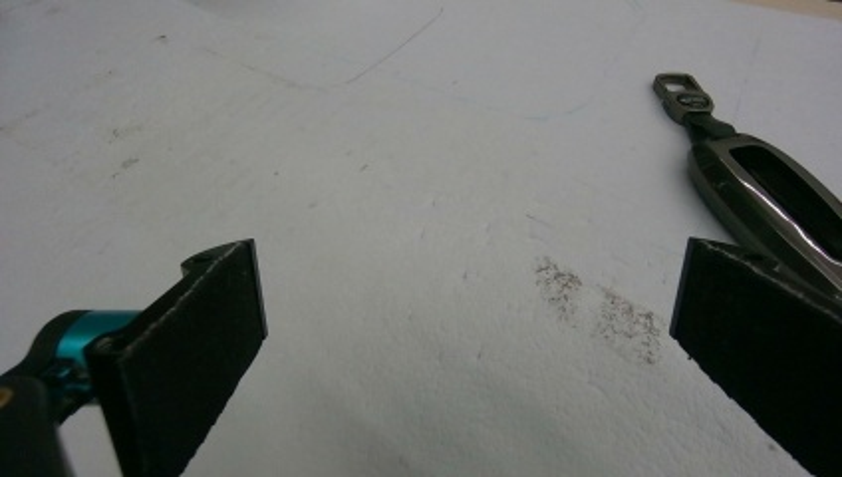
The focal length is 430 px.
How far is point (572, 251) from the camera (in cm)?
17.8
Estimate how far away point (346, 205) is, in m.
0.198
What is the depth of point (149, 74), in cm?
28.2
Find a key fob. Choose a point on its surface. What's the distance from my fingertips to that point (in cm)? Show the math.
Where the fingertips would meet: pixel (454, 263), depth ≈ 11.2 cm
Key fob: pixel (763, 195), depth ≈ 16.9 cm
Ahead = object depth − fingertip depth = 16.9 − 11.2 = 5.7 cm
Right of the fingertips ≈ 12.7 cm
Down from the fingertips ≈ -2.3 cm
Distance = √(ahead² + right² + down²) = √(5.7² + 12.7² + (-2.3)²) = 14.1 cm
